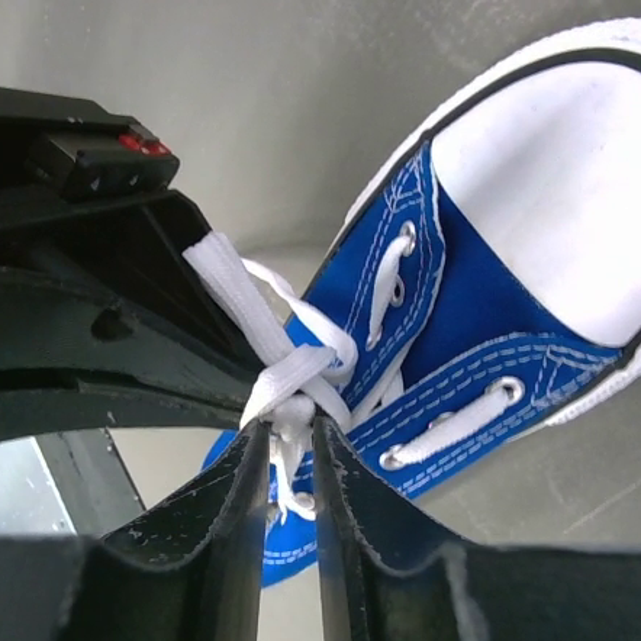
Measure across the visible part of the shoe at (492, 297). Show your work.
Real size: about 9.0 cm
Edges: (401, 144), (566, 421)
Apparent size = sqrt((566 - 401)^2 + (421 - 144)^2) = 322 px
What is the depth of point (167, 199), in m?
0.153
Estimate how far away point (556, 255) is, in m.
0.126
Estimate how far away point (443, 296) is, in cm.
15.2
